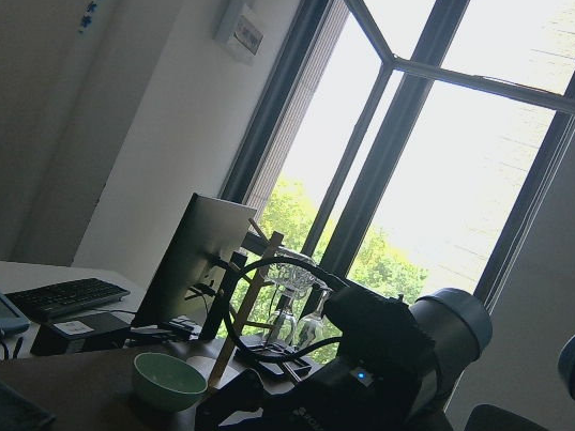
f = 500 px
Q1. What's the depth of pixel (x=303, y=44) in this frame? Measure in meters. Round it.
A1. Roughly 3.31 meters.

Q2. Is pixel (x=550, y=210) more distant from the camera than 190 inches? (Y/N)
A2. N

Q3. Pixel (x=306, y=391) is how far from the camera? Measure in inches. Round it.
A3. I'd say 15 inches.

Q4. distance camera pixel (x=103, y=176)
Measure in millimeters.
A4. Depth: 2401 millimeters.

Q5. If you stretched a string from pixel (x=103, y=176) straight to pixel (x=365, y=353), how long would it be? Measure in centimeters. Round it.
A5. I'd say 227 centimeters.

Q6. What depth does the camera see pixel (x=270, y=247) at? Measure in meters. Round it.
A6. Around 1.03 meters.

